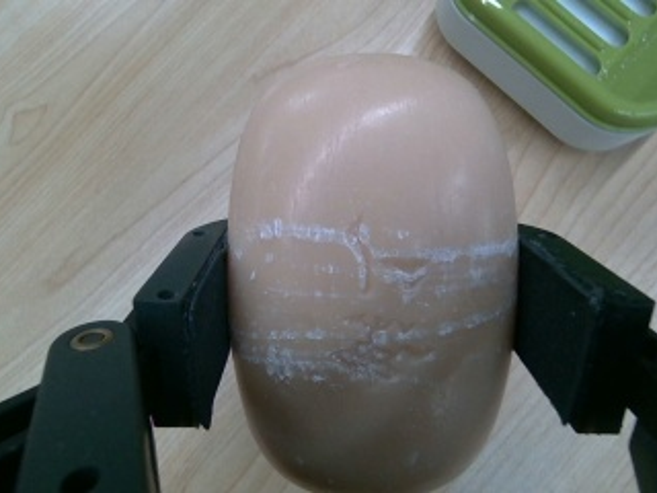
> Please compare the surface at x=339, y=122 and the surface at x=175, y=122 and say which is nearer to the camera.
The surface at x=339, y=122.
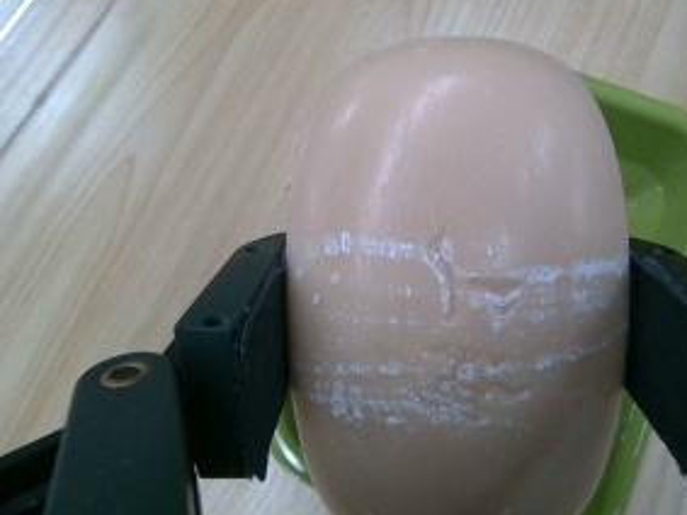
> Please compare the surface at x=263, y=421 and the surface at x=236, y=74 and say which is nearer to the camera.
The surface at x=263, y=421.
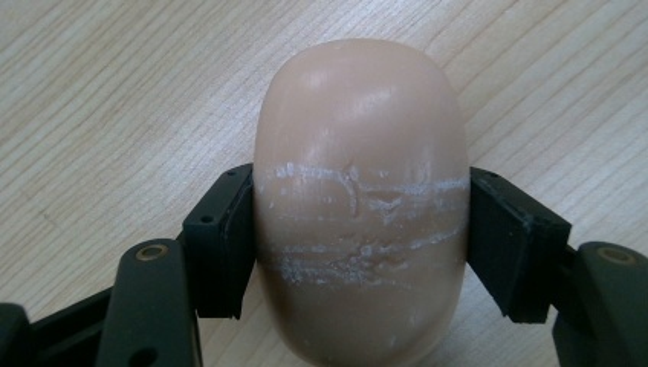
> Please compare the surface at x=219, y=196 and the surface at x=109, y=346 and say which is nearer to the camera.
The surface at x=109, y=346.
